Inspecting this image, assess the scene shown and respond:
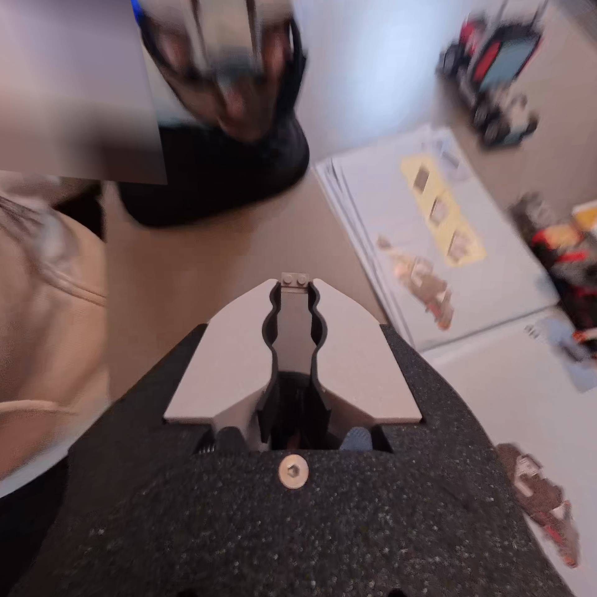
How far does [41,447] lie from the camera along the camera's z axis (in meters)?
0.194

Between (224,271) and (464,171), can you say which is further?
(464,171)

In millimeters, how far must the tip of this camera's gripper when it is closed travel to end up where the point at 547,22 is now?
464

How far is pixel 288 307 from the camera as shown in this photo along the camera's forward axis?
20.8 cm

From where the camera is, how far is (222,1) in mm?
79

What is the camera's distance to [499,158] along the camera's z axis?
0.797 feet

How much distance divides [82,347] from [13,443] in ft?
0.255

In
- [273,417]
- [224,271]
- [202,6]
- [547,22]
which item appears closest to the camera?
[202,6]

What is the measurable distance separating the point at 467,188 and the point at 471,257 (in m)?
0.072

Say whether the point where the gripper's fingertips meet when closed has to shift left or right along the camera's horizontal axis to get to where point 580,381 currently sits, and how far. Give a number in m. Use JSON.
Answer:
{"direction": "right", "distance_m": 0.207}

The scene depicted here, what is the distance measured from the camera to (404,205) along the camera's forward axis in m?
0.231

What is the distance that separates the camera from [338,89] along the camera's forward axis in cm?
27.7

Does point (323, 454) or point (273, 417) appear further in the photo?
point (273, 417)

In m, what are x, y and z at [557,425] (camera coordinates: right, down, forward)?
(0.180, 0.088, 0.174)

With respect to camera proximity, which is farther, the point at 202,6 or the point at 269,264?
the point at 269,264

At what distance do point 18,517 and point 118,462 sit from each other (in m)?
0.354

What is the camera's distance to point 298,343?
0.652 feet

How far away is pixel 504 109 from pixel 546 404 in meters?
0.257

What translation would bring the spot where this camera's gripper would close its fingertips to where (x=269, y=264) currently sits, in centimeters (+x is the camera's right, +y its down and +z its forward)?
(-2.4, -2.2, 7.5)

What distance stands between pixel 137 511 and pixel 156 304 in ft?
0.636

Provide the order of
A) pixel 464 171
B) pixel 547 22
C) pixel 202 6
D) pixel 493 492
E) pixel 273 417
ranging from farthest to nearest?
pixel 547 22 → pixel 464 171 → pixel 273 417 → pixel 202 6 → pixel 493 492

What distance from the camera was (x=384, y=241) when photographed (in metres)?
0.221

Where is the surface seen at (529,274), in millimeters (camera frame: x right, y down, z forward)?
(188, -20, 203)

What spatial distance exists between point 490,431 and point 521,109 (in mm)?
283

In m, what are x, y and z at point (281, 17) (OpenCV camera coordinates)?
(-0.006, -0.103, 0.091)

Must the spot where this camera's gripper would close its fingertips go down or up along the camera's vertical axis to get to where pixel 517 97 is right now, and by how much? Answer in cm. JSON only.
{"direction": "up", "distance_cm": 18.0}

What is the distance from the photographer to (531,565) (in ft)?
0.139
